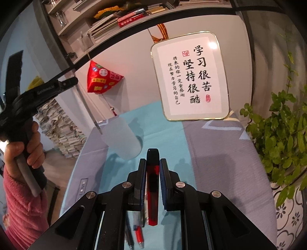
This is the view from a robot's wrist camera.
### Report the point-to-point distance between the bench at column 210, row 153 and the red utility knife at column 152, row 192.
1) 9.1 centimeters 2) 34.1 centimeters 3) 65.7 centimeters 4) 17.7 centimeters
4

### Which is farther from the spot the photo was taken from, the cup at column 122, row 138 or the bench at column 210, row 153?
1) the bench 2) the cup
2

### From where this photo was taken, how far away is the framed calligraphy sign at column 191, row 77?
1) 113.3 centimeters 2) 230.6 centimeters 3) 55.7 centimeters 4) 27.4 centimeters
4

